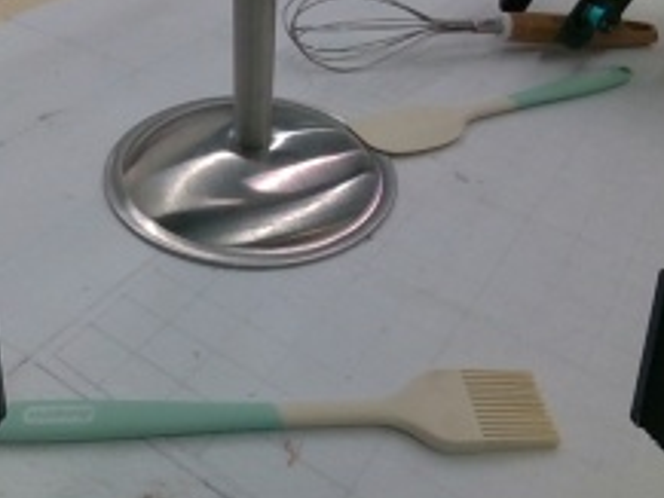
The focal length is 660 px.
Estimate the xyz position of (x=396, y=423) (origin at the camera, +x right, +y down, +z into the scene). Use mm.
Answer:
(21, 60, 233)

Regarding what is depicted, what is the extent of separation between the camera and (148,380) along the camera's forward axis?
0.236 meters

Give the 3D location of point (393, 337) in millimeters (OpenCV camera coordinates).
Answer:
(23, 35, 267)

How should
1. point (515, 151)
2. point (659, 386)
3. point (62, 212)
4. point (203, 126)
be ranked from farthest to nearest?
point (515, 151), point (203, 126), point (62, 212), point (659, 386)

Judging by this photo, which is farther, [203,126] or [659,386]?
[203,126]

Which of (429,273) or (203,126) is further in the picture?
(203,126)

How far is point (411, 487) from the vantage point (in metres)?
0.218

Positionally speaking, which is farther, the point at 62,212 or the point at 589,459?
the point at 62,212

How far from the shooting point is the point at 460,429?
0.758 ft

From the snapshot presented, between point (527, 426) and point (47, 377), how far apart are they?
0.563 feet

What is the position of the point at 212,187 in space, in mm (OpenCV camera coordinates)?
(-59, -30, 319)

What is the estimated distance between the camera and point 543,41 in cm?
48.6

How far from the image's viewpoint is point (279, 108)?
0.381 meters

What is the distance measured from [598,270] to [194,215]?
0.604 ft

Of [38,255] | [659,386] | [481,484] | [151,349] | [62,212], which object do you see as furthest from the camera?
[62,212]

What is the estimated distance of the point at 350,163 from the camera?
34.6 cm

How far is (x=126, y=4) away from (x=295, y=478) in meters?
0.404

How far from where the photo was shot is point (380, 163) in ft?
1.161

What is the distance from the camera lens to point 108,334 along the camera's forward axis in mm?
249

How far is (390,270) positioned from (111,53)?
0.257 m

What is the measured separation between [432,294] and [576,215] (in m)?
0.101

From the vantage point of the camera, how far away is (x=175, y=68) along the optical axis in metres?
0.418

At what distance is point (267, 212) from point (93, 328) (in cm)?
9.9
